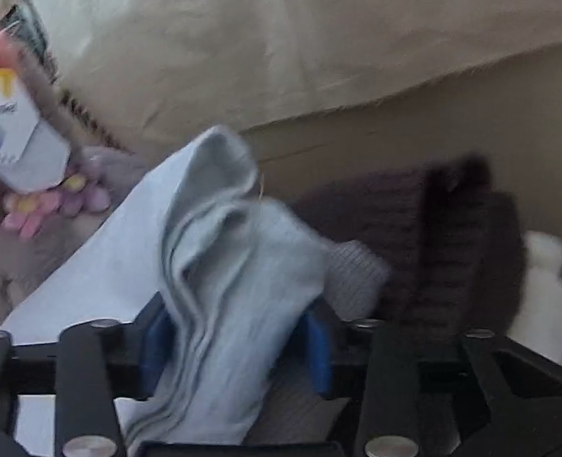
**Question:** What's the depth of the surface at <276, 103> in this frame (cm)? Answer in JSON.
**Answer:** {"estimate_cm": 36.6}

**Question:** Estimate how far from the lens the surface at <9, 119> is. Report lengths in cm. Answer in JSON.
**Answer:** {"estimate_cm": 27.5}

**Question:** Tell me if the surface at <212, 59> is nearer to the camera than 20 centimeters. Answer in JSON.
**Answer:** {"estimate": false}

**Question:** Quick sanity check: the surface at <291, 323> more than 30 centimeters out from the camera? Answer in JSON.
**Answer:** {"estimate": false}

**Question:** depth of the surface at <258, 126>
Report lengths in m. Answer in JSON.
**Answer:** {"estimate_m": 0.401}

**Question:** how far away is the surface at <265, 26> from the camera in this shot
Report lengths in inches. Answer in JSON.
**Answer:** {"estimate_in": 12.5}

